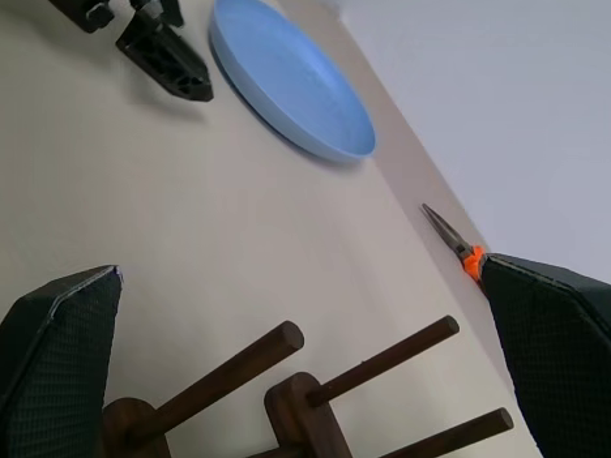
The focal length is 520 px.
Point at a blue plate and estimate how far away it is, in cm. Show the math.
Pixel: (283, 75)
Endpoints: (214, 6), (365, 157)
Size in pixels = sqrt((365 - 214)^2 + (157 - 6)^2) = 214 px
Physical size: about 18.9 cm
Distance = focal length * physical size / size in pixels = 520 * 18.9 / 214 = 45.9 cm
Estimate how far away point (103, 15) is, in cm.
27.2
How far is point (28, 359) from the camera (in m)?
0.065
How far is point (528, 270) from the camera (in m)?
0.084
